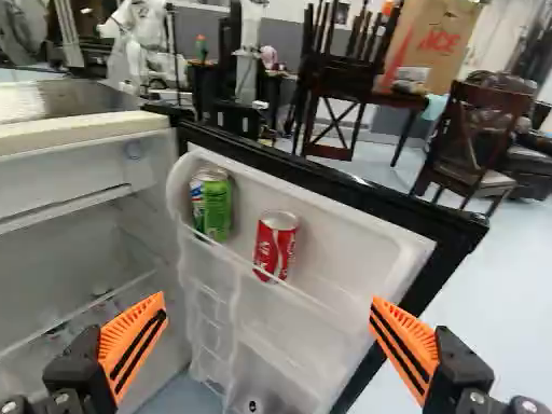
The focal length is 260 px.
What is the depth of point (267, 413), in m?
0.634
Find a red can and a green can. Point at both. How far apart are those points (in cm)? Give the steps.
Red can: pixel (276, 232), depth ≈ 33.9 cm
Green can: pixel (209, 187), depth ≈ 38.8 cm
Gap across the image ≈ 12.2 cm
Depth gap = 38.8 − 33.9 = 4.9 cm
Straight-line distance = √(gap across the image² + depth gap²) = √(12.2² + 4.9²) = 13.1 cm
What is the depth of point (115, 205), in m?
0.747
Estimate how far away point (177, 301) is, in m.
0.759
